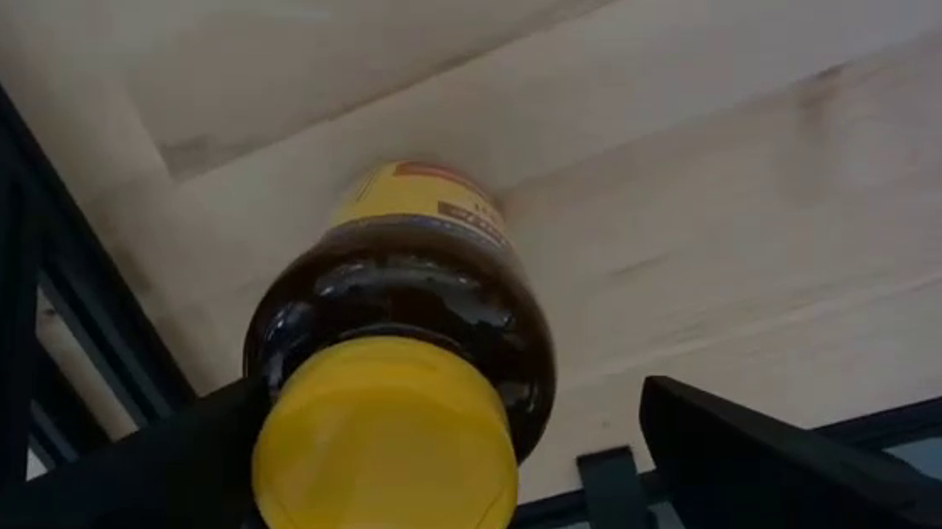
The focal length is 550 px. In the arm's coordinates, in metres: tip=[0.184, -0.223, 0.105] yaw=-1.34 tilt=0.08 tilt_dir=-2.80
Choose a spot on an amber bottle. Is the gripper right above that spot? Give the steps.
Amber bottle: pixel (401, 320)
Where the gripper would land: (463, 403)
Offset right in the picture ≈ -0.013 m
Offset up in the picture ≈ 0.016 m
Picture right, in the arm's axes = (cos(yaw), sin(yaw)) = (cos(-1.34), sin(-1.34)) = (0.229, -0.973)
Picture up, in the arm's axes = (-sin(yaw), cos(yaw)) = (0.973, 0.229)
Move = offset right × picture right + offset up × picture up = -0.013 × (0.229, -0.973) + 0.016 × (0.973, 0.229) = (0.013, 0.016) m
Goal = tip + move = (0.184, -0.223) + (0.013, 0.016) = (0.197, -0.207) m
Length of the move = √(0.013² + 0.016²) = 0.021 m
Lined up (within 0.02 m)? 0.021 ≥ 0.02, so no
